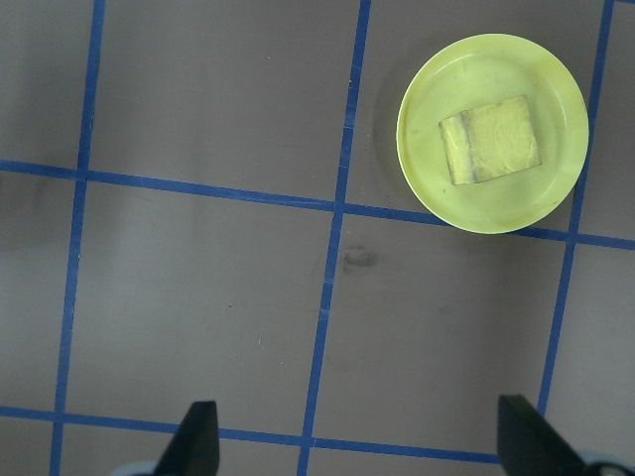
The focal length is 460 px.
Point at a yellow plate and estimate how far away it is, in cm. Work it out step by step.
Position in the image: (481, 69)
Edge pixels: (492, 34), (492, 232)
Apparent span = 232 - 34 = 198 px
Actual span: about 18.3 cm
Depth = focal length * actual span / apparent span = 460 * 18.3 / 198 = 42.5 cm
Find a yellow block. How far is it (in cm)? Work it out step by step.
Position in the image: (488, 139)
Edge pixels: (445, 152), (532, 130)
Apparent span = sqrt((532 - 445)^2 + (152 - 130)^2) = 90 px
Actual span: about 7.4 cm
Depth = focal length * actual span / apparent span = 460 * 7.4 / 90 = 37.8 cm
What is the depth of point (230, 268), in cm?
44.3
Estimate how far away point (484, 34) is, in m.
0.436
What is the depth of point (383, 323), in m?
0.457
